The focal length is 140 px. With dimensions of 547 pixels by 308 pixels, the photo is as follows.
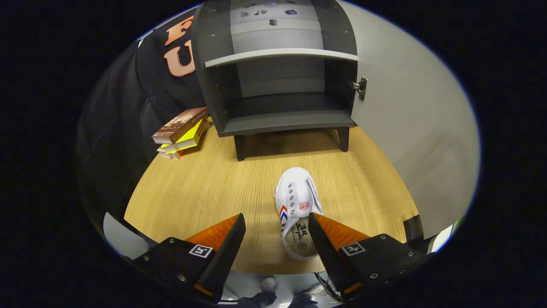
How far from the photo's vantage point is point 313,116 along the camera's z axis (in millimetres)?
365

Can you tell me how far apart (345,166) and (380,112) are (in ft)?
0.695

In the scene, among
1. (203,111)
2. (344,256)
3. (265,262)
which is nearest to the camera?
(344,256)

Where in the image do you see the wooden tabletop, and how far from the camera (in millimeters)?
(192,188), 358 millimeters

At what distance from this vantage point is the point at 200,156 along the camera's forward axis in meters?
0.468

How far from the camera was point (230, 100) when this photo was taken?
1.328ft

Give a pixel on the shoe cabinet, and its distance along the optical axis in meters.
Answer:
[277,73], 0.486 meters

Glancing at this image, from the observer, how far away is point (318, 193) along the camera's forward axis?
318mm

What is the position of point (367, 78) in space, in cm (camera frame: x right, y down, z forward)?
(18.7, -19.3, 19.5)

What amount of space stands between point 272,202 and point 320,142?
28.1 centimetres

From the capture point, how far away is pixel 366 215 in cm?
25.0

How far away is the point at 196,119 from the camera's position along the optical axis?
0.497 meters

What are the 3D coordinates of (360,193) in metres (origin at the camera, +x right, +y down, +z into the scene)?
(0.210, 0.096, 0.298)

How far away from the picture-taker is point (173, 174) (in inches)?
16.08

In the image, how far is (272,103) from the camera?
0.463m

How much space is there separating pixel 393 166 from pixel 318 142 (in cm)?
29.1

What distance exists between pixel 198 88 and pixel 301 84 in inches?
23.28

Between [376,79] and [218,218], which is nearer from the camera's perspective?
[376,79]

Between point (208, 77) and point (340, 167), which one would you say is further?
point (340, 167)
